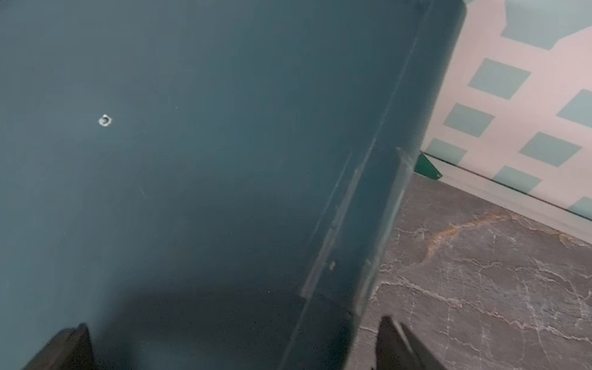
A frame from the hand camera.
Prompt: When you look at this picture and think about how far things are from the camera, which would you say is nearer, the spot at (481,112) or the spot at (248,367)?
Response: the spot at (248,367)

Prompt: Camera distance of the spot at (497,272)?
Response: about 35.0 cm

Prompt: Estimate how far from the lens the spot at (547,310) is.
Response: about 34.3 cm

Prompt: From this vantage point, how far off is the spot at (478,193)?
Response: about 38.5 cm

Prompt: I want to know how far the spot at (358,112) is from the spot at (478,193).
Response: about 29.1 cm

Prompt: The spot at (358,112) — depth?
Response: about 12.9 cm

Prompt: Guess how far the spot at (271,27) is from the lens.
Response: about 14.1 cm

